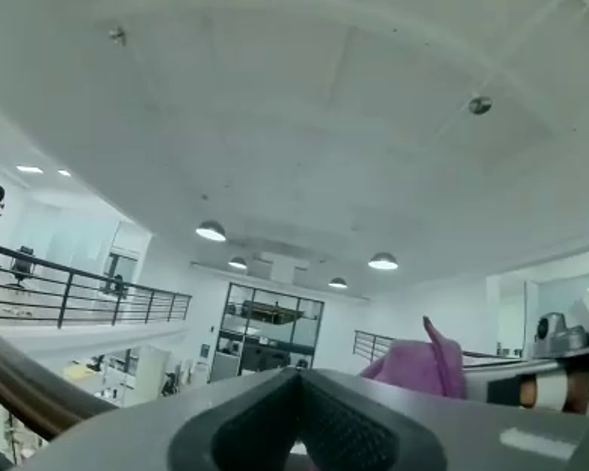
Question: How far does pixel (x=361, y=133) lie from the point of view of this shot in m? Return JSON.
Answer: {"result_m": 2.91}

Question: How far is pixel (x=138, y=116) located from pixel (x=470, y=280) in m? Return JSON.
Answer: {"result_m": 5.61}

Question: Find the depth of pixel (x=138, y=116). (Unit: m) Return JSON.
Answer: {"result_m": 2.67}

